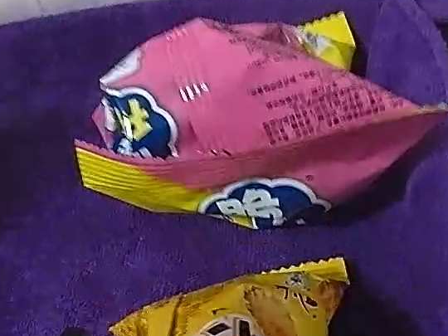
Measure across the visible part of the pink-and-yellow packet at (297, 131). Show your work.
Physical span ≈ 8.5 cm
Endpoints: (99, 97), (408, 151)
Span in the image = √((408 - 99)² + (151 - 97)²) = 314 px
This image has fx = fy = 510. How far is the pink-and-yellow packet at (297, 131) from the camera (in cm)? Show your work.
Distance = focal length × physical span / span in the image = 510 × 8.5 / 314 = 13.8 cm
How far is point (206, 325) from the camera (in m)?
0.095
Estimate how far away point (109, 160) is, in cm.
13.9
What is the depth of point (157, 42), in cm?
13.8
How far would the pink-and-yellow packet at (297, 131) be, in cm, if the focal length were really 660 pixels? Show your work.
Distance = focal length × physical span / span in the image = 660 × 8.5 / 314 = 17.9 cm
